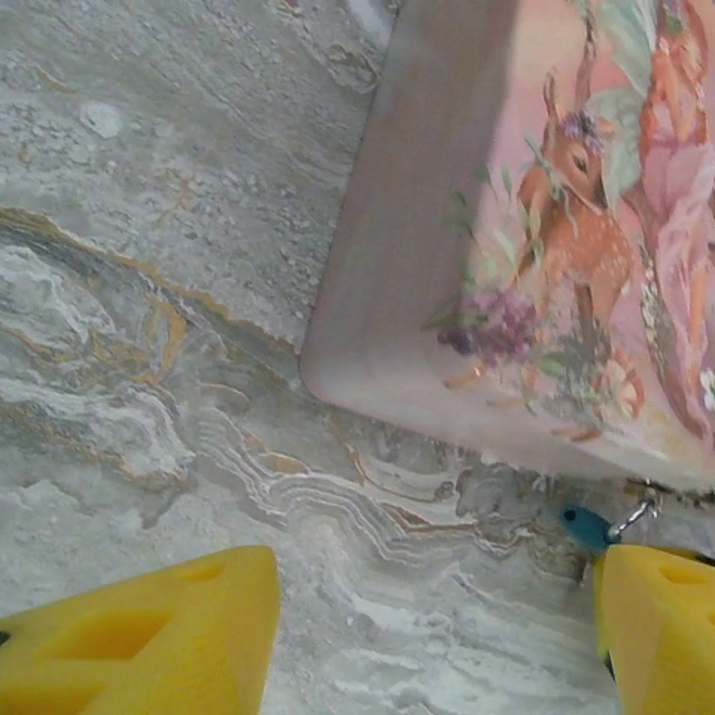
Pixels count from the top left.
Which side would I find the pink box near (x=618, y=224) on relative to my fingers, left or right? Answer in a sentence.
I'd say right.

how far away is the pink box from the camera in this shot
Tell me briefly.
Roughly 16.4 centimetres.

